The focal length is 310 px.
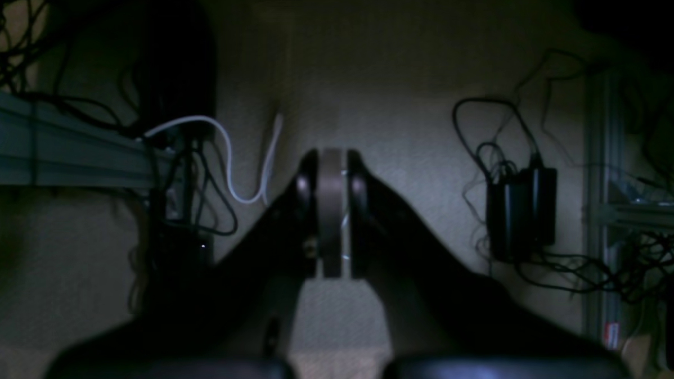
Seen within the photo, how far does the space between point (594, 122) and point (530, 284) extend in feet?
1.562

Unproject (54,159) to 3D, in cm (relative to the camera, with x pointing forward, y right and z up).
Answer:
(24.8, -22.7, 2.4)

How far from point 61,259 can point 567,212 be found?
1.214 m

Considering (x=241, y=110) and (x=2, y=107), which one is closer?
(x=2, y=107)

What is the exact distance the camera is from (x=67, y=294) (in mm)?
592

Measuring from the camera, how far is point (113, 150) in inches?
13.32

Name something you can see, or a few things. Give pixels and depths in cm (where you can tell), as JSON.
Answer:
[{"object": "metal rail", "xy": [66, 159], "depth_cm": 26.3}, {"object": "black power brick", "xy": [521, 212], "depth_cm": 74.0}, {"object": "pale floor", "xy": [374, 75], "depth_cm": 73.2}, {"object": "white cable", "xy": [228, 159]}]

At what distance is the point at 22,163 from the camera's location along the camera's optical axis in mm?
217

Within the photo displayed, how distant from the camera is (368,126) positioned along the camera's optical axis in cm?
72.8

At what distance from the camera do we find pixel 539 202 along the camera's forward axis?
0.736m

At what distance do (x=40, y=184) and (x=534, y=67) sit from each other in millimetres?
1028

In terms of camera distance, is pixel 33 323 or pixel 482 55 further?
pixel 482 55

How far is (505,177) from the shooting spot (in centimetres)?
79.6

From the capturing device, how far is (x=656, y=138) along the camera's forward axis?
0.847m

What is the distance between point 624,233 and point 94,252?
122.5cm

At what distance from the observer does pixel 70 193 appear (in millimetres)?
597

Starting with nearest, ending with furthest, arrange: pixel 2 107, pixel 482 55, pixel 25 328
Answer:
pixel 2 107 → pixel 25 328 → pixel 482 55

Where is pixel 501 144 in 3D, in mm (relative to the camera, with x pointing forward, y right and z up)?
(811, 436, 119)
